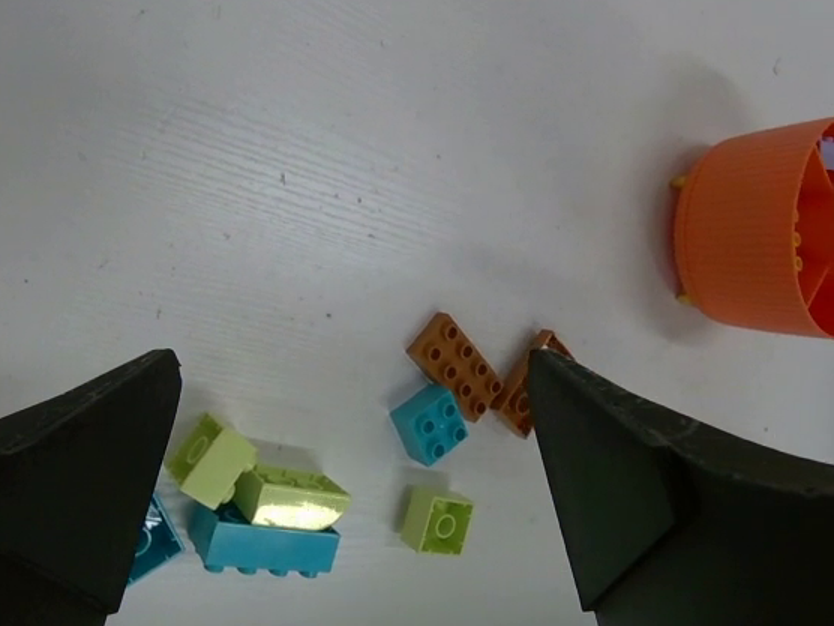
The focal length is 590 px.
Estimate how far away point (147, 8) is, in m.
0.25
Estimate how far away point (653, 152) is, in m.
0.43
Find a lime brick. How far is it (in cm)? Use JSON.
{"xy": [438, 520], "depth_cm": 32.4}
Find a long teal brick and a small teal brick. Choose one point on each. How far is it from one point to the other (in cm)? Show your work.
Long teal brick: at (264, 545), depth ≈ 26.3 cm
Small teal brick: at (428, 422), depth ≈ 31.8 cm
Difference in the image plane ≈ 9.0 cm
Depth difference = 31.8 − 26.3 = 5.5 cm
Total distance = √(difference in the image plane² + depth difference²) = √(9.0² + 5.5²) = 10.5 cm
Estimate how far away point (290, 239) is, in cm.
29.2
